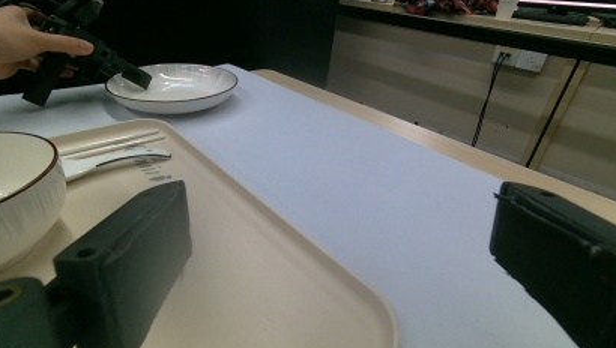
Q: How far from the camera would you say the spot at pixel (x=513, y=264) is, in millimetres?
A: 83 millimetres.
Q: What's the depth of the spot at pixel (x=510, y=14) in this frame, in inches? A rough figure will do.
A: 53 inches.
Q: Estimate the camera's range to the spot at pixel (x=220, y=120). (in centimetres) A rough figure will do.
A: Roughly 44 centimetres.
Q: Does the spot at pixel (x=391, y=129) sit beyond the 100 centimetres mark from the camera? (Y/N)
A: N
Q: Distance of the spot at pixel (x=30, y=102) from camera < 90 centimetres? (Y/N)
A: Y
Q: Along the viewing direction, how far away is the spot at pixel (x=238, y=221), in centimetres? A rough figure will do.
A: Maybe 27 centimetres.
